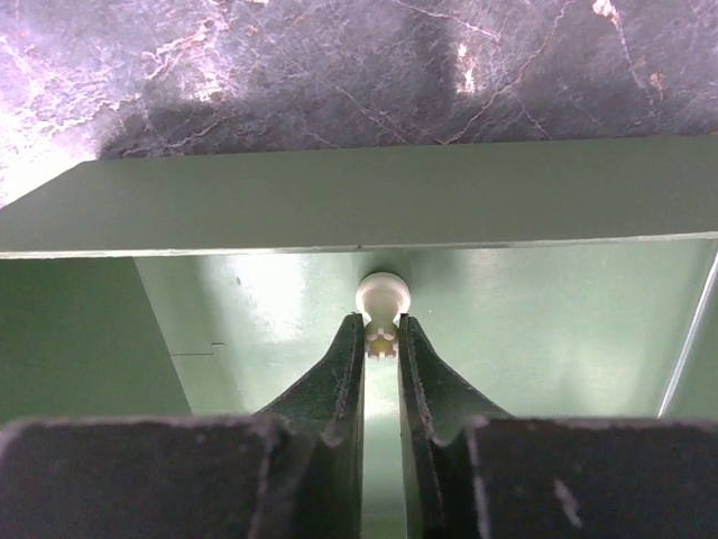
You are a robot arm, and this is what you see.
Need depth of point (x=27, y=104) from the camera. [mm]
138 millimeters
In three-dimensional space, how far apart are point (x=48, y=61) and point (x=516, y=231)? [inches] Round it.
5 inches
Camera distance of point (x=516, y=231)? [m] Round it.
0.09 meters
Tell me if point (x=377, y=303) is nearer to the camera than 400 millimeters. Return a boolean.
true
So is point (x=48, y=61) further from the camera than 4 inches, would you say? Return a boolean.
true
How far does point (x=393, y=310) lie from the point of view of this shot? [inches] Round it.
6 inches
